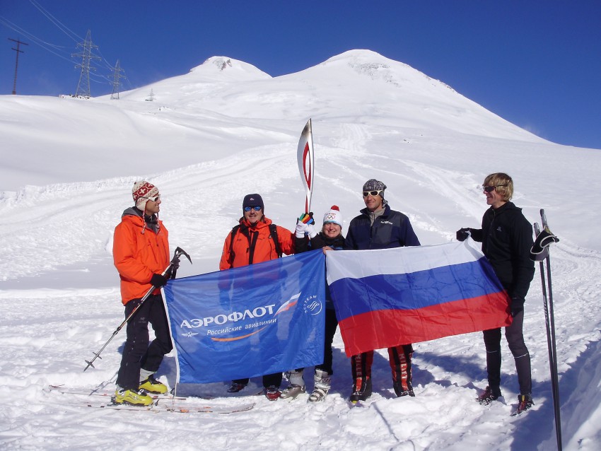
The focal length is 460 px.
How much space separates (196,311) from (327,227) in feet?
5.08

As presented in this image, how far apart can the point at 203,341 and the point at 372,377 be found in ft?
6.18

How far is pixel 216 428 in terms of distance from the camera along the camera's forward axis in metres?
3.86

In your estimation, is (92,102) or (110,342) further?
(92,102)

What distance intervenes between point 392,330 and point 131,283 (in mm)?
2512

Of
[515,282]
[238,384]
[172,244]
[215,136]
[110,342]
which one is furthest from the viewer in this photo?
[215,136]

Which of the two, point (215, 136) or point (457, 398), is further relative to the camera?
point (215, 136)

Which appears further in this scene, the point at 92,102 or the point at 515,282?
the point at 92,102

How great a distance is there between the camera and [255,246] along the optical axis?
15.8 feet

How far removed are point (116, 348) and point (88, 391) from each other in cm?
107

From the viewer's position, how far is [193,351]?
4535mm

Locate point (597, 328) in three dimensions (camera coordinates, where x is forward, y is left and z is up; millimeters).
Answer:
(5844, -3744, -1296)

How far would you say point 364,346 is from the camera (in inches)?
171

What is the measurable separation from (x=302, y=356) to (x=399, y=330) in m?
0.96

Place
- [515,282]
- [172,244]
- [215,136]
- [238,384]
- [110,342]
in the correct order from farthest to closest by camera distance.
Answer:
[215,136] > [172,244] > [110,342] > [238,384] > [515,282]

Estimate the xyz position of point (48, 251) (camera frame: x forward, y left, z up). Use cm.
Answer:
(1080, 586, -60)

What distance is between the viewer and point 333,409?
4211 mm

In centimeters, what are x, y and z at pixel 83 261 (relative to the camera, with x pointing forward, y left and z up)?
(1056, 493, -83)

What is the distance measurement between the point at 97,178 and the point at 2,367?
39.0ft

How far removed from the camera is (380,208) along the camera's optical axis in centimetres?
459

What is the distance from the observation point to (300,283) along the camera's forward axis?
181 inches

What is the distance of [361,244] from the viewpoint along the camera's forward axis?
4.72m

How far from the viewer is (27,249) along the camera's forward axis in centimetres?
1066
